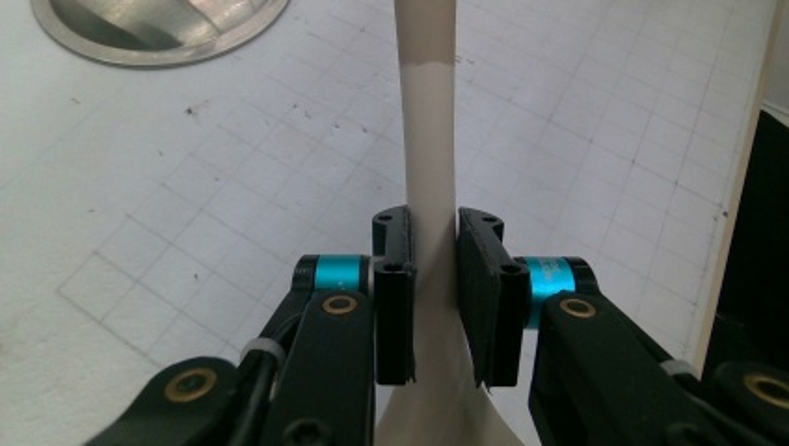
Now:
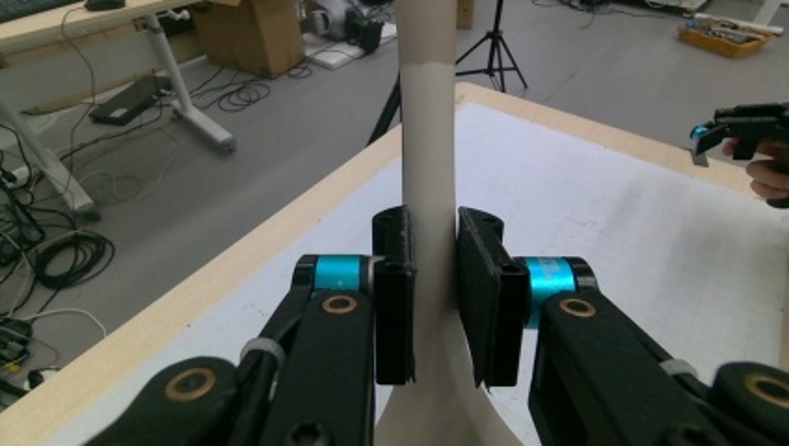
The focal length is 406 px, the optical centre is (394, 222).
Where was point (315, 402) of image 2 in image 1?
on the gripper
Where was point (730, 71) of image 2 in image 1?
out of view
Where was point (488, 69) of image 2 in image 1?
out of view
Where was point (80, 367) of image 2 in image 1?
out of view
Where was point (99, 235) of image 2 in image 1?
out of view
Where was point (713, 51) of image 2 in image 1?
out of view
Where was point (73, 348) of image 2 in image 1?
out of view
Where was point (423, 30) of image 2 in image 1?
moved
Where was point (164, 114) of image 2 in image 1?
out of view
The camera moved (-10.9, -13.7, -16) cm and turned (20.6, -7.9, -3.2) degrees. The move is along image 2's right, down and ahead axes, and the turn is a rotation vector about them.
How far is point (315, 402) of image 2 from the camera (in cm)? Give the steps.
Match in image 1: it moves with the camera, so can't triangulate
Estimated depth ≈ 4.9 cm
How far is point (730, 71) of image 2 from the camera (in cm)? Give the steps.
Match in image 1: out of view, so can't triangulate
Estimated depth ≈ 223.6 cm
